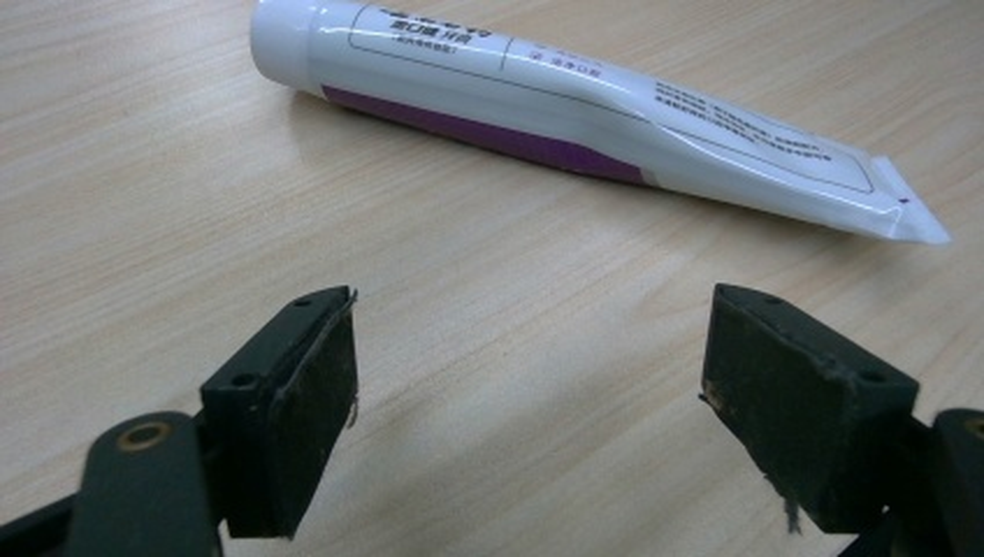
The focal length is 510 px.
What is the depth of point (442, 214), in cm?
15.0
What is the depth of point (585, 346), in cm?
13.2
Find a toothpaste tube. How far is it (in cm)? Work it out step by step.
Position in the image: (544, 105)
Endpoints: (588, 172), (618, 67)
Size in pixels = √((618 − 588)² + (172 − 67)²) = 109 px
Physical size ≈ 3.1 cm
Depth = focal length × physical size ÷ size in pixels = 510 × 3.1 ÷ 109 = 14.5 cm
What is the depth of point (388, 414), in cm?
12.2
